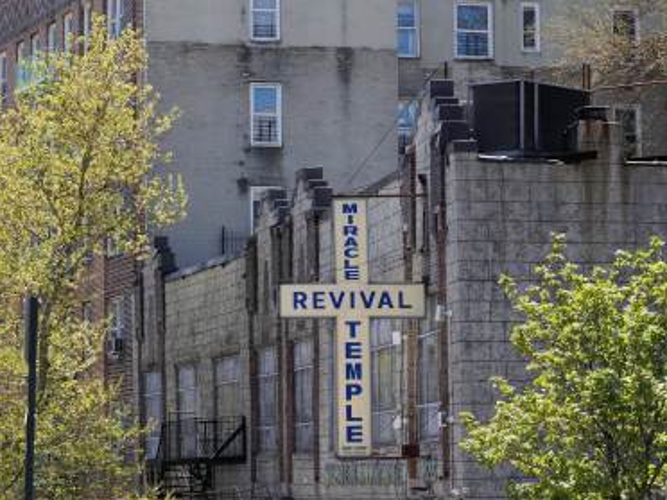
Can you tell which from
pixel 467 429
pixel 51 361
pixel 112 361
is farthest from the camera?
pixel 112 361

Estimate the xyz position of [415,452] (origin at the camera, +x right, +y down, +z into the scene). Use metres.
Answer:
(1.29, 3.20, 36.88)

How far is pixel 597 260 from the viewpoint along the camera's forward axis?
34843mm

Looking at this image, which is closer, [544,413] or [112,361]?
[544,413]

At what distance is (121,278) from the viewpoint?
57.8 metres

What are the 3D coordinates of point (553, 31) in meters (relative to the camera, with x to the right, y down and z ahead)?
(5.65, -5.63, 60.33)

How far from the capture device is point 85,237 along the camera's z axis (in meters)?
44.6

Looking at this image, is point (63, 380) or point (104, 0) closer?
point (63, 380)

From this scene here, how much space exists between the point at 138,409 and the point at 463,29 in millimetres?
13665

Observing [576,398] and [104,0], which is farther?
[104,0]

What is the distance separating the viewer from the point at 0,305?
4517 cm

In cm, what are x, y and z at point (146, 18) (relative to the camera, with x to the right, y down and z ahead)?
(-453, -558, 5658)

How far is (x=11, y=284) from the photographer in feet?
143

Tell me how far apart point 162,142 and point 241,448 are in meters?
10.3

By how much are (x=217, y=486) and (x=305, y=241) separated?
8.05 metres

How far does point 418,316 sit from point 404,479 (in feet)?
10.9

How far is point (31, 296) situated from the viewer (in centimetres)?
3294

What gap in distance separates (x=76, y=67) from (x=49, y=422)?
704 centimetres

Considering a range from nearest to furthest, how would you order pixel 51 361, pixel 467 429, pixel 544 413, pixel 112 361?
1. pixel 544 413
2. pixel 467 429
3. pixel 51 361
4. pixel 112 361

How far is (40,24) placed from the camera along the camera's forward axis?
65047mm

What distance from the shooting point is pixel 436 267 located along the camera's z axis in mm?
35826

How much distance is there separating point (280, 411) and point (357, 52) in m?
14.7

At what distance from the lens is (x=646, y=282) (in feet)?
89.9
